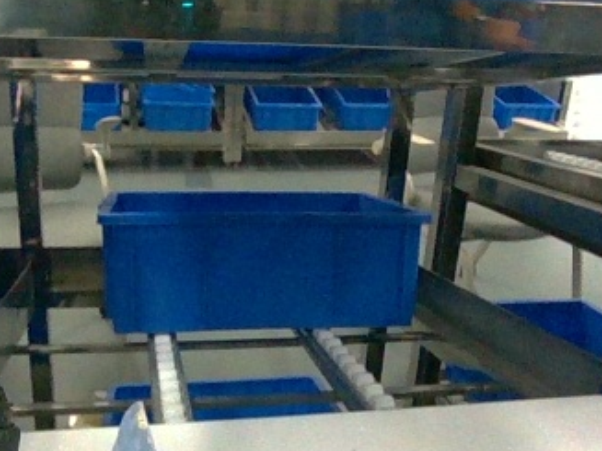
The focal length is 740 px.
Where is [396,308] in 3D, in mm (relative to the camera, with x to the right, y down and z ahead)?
(132, 116, 1032)

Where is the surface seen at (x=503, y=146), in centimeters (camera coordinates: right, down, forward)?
(32.8, -12.7, 122.9)

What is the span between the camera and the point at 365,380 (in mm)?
886

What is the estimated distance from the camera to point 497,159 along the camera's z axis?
47.66 inches

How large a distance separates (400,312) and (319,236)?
6.28 inches

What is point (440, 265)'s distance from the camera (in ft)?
4.116

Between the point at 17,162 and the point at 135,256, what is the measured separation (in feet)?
1.021

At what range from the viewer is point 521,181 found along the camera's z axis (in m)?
1.152

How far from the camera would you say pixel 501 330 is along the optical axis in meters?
1.014

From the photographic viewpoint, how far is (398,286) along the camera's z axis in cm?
102.7

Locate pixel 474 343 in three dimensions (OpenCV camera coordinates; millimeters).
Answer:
(245, 168, 1062)

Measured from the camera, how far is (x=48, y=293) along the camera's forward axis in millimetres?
1188

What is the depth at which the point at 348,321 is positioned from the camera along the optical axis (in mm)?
1027

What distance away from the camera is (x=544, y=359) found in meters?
0.927
